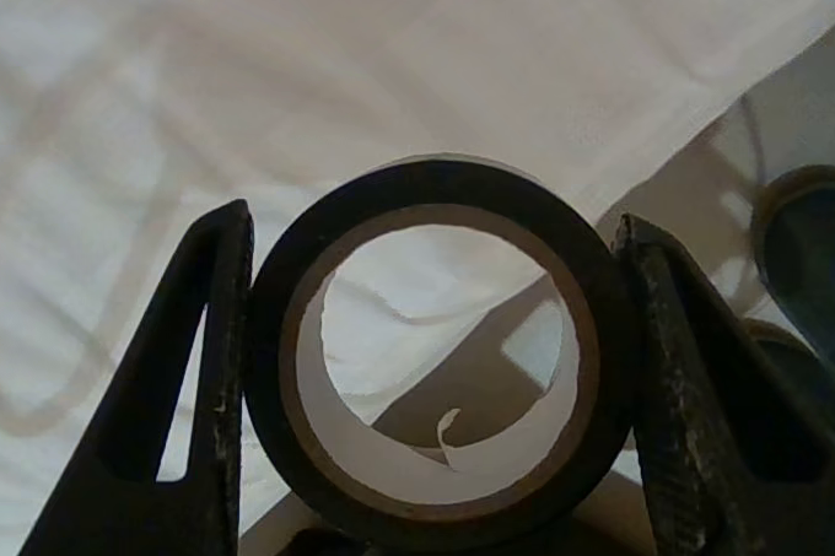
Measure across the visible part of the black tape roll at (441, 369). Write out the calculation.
Actual size ≈ 4.5 cm
Opposite edges: (432, 550), (452, 160)
Size in the image = sqrt((452 - 432)^2 + (550 - 160)^2) = 391 px
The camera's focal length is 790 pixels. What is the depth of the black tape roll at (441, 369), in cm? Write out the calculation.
Distance = focal length * actual size / size in the image = 790 * 4.5 / 391 = 9.1 cm
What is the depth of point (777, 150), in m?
0.61
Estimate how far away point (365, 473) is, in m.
0.10
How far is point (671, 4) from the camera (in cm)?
16.2
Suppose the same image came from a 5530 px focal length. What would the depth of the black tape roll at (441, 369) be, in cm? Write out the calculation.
Distance = focal length * actual size / size in the image = 5530 * 4.5 / 391 = 63.6 cm
